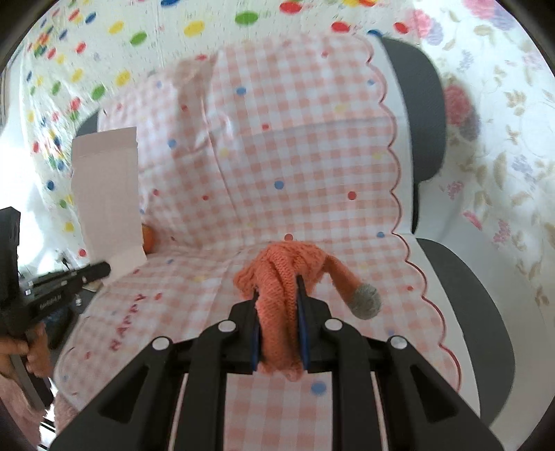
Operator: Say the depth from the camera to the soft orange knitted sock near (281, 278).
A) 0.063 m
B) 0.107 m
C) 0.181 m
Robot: B)
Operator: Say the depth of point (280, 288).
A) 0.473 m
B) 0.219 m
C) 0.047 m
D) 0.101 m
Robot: D)
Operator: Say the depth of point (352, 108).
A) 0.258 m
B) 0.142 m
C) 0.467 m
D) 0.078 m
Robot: A)
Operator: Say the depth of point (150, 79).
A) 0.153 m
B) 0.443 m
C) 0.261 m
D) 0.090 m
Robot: C)
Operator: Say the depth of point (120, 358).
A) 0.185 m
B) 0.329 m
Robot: A)
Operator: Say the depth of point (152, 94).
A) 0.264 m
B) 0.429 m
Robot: A)
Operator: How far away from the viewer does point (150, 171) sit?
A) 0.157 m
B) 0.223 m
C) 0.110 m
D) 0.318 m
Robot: D)
